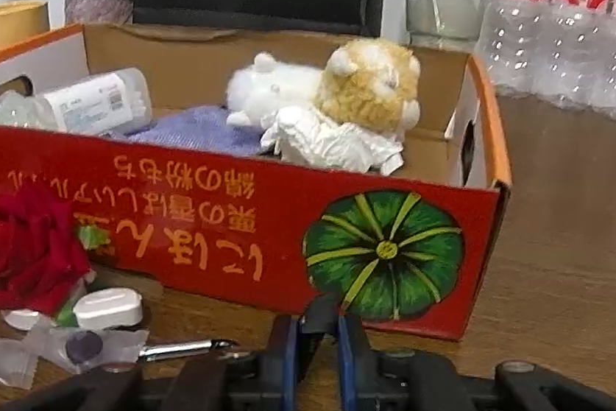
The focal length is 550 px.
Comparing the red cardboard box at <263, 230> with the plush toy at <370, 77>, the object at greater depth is the plush toy.
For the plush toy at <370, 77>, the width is 5 centimeters.
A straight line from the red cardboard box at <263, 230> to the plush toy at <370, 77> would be 13 centimeters long.
